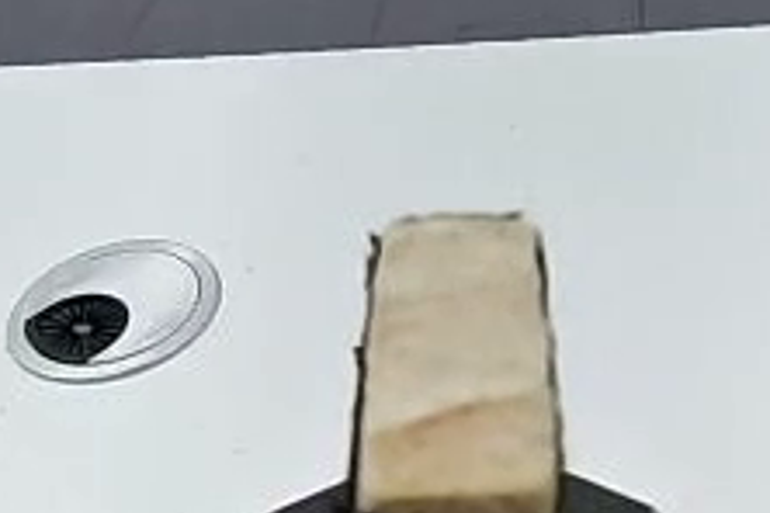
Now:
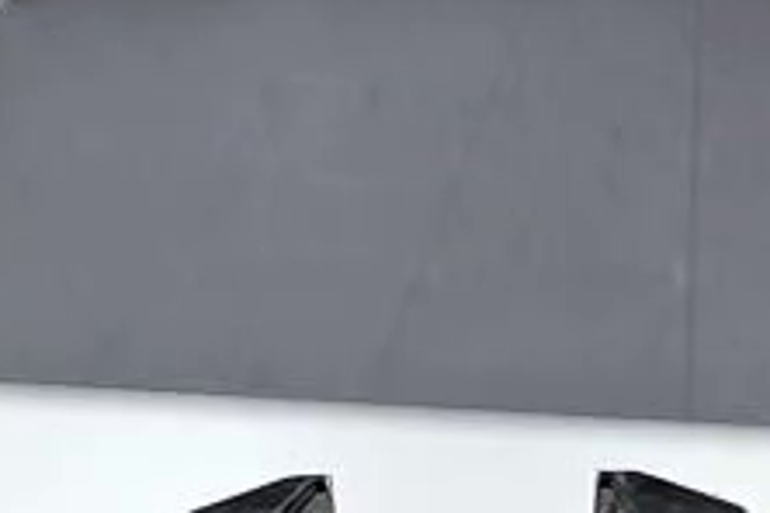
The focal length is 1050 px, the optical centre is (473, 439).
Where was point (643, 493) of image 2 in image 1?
on the gripper
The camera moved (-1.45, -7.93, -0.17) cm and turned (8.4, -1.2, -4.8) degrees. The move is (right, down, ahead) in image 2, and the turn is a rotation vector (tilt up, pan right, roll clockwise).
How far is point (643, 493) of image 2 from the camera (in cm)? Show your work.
Same point in image 1: it moves with the camera, so can't triangulate
Estimated depth ~ 8.6 cm
